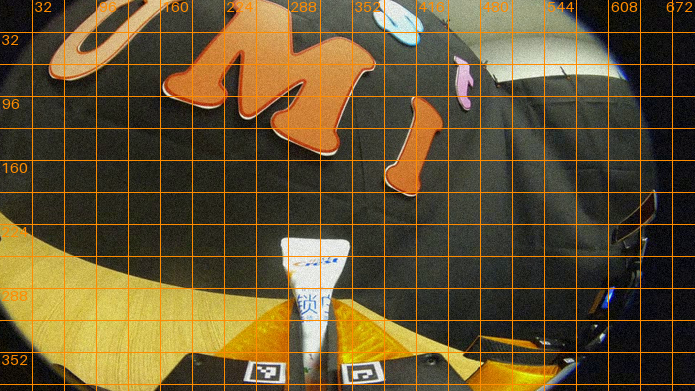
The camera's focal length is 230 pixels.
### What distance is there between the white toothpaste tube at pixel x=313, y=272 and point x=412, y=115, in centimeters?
64.4 cm

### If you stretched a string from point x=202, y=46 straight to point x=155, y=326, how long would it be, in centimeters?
59.5 cm

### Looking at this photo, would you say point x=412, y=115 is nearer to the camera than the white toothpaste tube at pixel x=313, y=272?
no

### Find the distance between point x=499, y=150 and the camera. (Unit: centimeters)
90.8 cm

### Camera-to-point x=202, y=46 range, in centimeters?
28.6 cm

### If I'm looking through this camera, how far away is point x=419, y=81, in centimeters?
63.4 cm

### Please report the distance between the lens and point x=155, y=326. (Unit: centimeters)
22.1 cm

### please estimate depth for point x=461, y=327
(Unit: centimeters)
78.2 cm

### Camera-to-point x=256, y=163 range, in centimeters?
42.3 cm

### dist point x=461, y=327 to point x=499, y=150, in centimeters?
92.6 cm

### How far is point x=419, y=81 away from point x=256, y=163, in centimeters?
58.2 cm

